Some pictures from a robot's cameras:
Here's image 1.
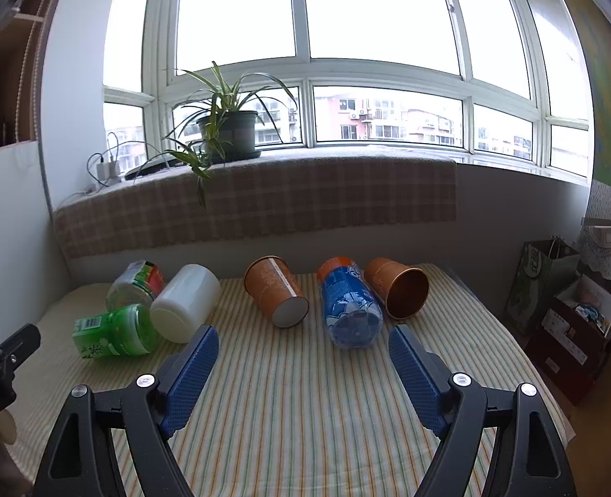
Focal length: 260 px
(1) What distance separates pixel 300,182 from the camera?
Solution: 44.0 cm
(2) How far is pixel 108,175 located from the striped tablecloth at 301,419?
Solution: 79.8 cm
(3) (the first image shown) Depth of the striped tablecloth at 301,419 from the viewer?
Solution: 20.3 cm
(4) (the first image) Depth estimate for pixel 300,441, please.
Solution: 18.0 cm
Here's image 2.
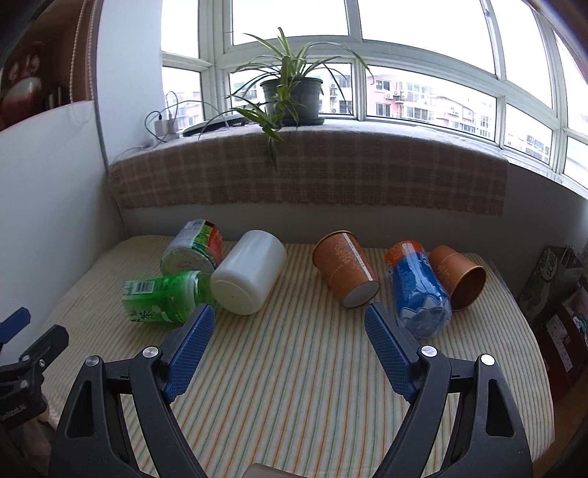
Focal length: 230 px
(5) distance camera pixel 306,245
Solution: 40.7 cm
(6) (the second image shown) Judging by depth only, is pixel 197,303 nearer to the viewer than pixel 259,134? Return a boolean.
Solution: True
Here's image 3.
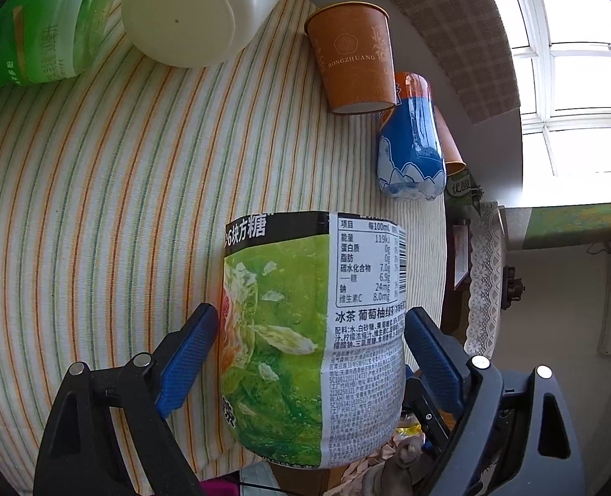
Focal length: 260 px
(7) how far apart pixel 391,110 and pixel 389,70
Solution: 6.1 cm
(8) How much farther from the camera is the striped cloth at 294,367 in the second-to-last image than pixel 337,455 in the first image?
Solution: 4.8 cm
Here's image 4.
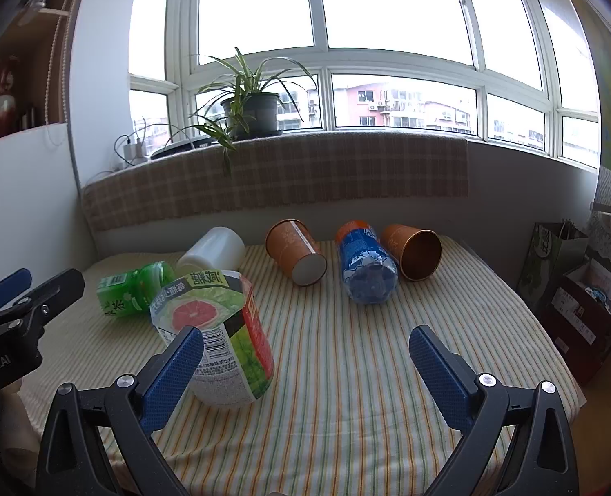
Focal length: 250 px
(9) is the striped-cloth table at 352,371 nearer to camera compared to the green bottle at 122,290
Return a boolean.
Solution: True
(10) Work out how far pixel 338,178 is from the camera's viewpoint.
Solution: 46.3 cm
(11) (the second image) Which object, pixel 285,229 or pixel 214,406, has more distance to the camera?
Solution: Pixel 285,229
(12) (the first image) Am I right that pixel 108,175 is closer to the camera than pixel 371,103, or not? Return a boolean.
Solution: True
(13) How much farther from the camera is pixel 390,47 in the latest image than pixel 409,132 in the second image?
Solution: 58.1 cm
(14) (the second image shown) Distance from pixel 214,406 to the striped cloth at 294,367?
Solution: 9.4 cm
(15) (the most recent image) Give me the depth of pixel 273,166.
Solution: 45.3 cm
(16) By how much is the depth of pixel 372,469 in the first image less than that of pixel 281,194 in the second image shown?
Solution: 26.4 cm
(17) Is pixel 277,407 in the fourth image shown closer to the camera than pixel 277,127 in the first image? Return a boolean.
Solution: True
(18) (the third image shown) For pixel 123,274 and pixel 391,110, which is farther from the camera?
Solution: Pixel 391,110
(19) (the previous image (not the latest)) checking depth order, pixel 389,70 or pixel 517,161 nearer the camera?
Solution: Pixel 389,70
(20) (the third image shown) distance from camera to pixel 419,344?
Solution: 9.2 cm
